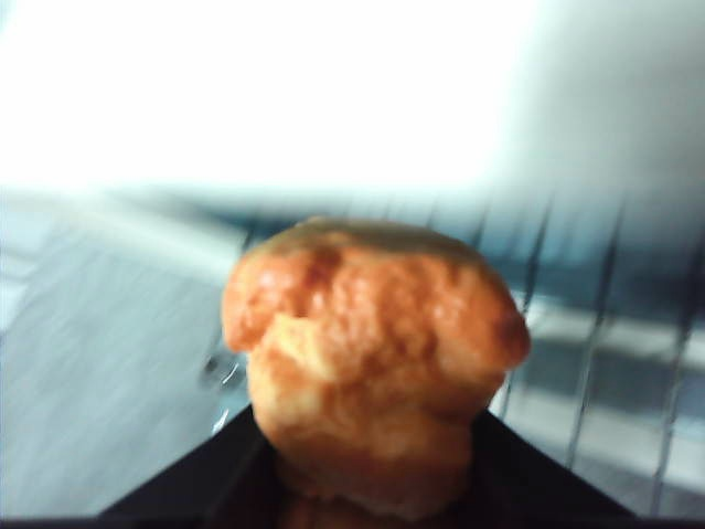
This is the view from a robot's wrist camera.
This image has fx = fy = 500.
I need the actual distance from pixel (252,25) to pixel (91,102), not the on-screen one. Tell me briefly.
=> A straight line from pixel (252,25) to pixel (91,102) would be 7.0cm long.
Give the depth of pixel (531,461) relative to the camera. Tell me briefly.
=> Pixel (531,461) sits 7.9cm from the camera.
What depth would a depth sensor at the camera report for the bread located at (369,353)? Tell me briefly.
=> The distance between the lens and the bread located at (369,353) is 7.3cm.
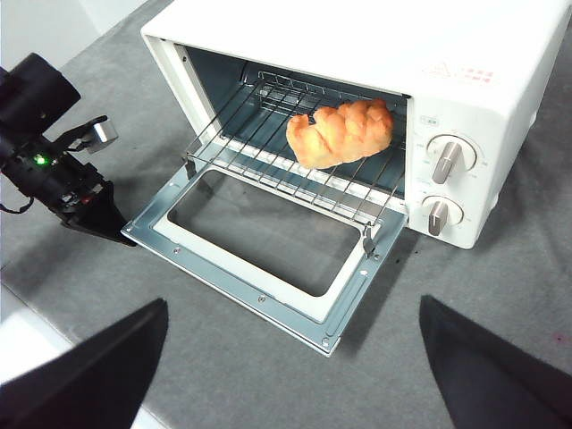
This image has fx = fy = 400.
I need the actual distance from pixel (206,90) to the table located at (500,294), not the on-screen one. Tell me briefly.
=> A straight line from pixel (206,90) to the table located at (500,294) would be 39.2cm long.
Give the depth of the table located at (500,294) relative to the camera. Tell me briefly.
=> The table located at (500,294) sits 39.2cm from the camera.
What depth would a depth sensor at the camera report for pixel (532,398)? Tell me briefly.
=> The distance between the lens and pixel (532,398) is 7.2cm.
